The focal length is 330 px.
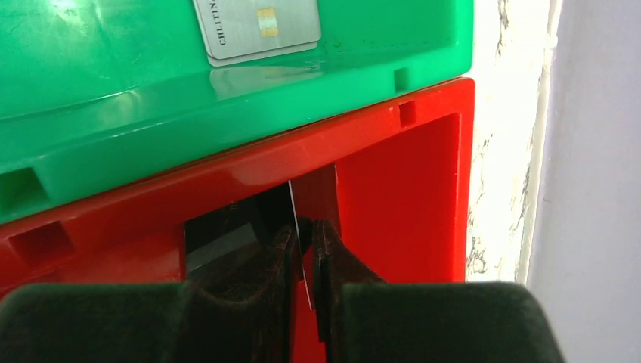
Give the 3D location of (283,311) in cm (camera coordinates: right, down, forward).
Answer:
(-1.2, 3.8, 9.6)

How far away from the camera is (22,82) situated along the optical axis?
0.10 meters

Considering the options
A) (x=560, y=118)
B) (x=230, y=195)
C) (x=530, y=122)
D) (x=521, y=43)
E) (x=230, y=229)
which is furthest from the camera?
(x=560, y=118)

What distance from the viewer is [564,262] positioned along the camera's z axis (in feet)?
1.26

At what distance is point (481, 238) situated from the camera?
31.4 cm

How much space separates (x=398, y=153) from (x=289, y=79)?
0.234 feet

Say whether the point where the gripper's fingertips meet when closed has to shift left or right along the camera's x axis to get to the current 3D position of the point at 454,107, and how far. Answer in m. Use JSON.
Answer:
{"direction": "right", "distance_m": 0.050}

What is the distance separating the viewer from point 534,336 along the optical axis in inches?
1.20

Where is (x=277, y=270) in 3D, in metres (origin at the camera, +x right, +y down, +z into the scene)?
(-0.012, 0.023, 0.088)

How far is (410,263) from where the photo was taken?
156 millimetres

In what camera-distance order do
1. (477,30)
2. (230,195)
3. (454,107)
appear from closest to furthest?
(230,195) < (454,107) < (477,30)

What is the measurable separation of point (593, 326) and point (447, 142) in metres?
0.42

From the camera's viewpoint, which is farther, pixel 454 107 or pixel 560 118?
pixel 560 118

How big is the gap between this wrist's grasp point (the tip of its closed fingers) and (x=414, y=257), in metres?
0.05

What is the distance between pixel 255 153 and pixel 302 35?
0.10m

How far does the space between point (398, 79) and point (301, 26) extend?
0.08 m

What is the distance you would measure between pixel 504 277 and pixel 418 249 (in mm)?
287

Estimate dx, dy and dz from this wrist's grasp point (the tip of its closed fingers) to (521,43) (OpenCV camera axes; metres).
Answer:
(0.172, -0.135, 0.121)

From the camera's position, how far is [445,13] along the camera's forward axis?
0.332 ft

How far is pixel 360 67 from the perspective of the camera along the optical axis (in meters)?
0.08

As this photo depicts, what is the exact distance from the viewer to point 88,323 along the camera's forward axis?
0.03 metres

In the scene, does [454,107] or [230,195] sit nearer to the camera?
[230,195]

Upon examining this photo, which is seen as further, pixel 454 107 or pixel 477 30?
pixel 477 30

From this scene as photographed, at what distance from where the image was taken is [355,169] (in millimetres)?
165

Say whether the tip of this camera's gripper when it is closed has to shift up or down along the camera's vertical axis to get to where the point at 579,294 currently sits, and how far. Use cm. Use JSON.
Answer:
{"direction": "down", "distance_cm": 11.3}

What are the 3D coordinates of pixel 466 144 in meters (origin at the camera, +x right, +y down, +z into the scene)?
(0.051, -0.014, 0.116)

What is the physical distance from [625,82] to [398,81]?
0.33 metres
